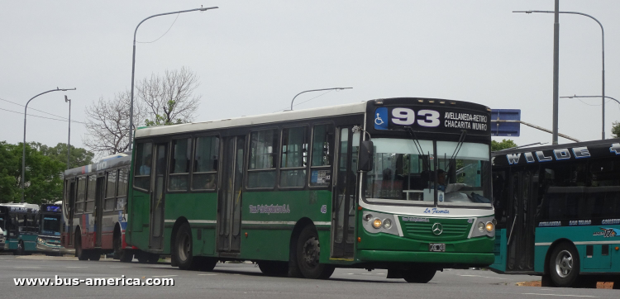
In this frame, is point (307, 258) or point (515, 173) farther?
point (515, 173)

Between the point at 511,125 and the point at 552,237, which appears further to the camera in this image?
the point at 511,125

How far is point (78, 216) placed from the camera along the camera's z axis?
33.3 metres

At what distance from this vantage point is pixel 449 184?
15977 mm

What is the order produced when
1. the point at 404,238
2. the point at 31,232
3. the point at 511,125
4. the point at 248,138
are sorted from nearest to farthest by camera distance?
1. the point at 404,238
2. the point at 248,138
3. the point at 511,125
4. the point at 31,232

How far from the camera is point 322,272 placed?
1673 centimetres

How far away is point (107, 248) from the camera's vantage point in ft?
98.6

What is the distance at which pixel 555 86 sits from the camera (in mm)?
25109

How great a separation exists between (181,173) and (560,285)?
8.02 m

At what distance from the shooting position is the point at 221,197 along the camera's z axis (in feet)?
64.0

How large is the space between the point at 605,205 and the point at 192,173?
825cm

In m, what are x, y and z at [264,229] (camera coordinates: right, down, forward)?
(-0.82, 1.46, 18.20)

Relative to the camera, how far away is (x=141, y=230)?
22.4m

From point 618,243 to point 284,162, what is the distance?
6.04 m

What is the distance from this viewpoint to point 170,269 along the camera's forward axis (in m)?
21.8

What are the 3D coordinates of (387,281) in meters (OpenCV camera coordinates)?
(1.47, 2.50, 18.92)

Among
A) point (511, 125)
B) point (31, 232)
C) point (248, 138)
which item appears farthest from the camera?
point (31, 232)

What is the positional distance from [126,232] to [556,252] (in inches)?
385

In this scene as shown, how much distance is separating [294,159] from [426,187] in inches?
108

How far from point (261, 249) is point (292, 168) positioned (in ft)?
5.89

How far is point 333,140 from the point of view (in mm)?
16609

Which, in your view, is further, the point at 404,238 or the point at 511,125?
the point at 511,125

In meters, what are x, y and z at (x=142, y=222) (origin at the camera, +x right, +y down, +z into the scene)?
(-3.75, 1.64, 22.36)
